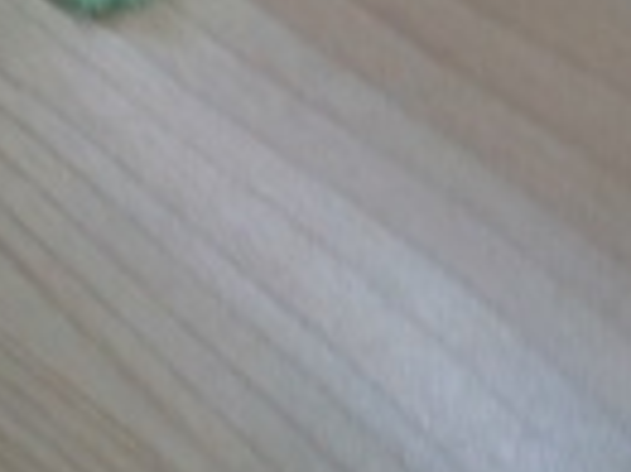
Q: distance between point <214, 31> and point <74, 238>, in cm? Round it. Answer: Just about 4 cm.
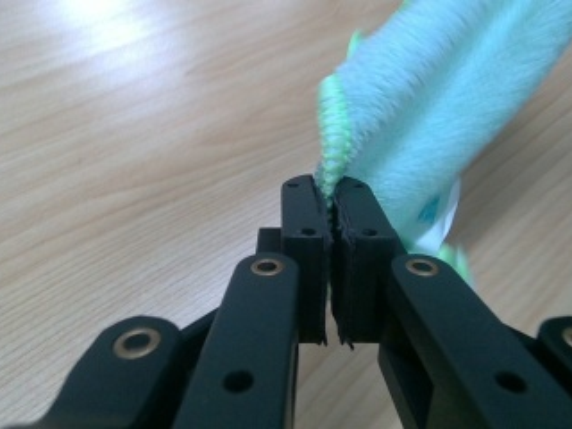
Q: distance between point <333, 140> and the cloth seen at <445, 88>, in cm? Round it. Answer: Just about 6 cm.
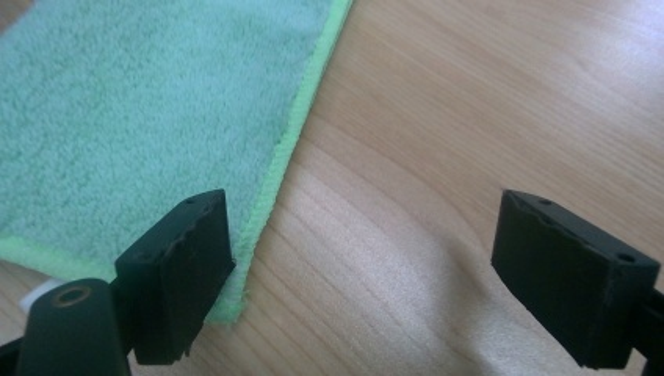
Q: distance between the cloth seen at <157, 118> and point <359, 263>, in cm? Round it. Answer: Just about 10 cm.
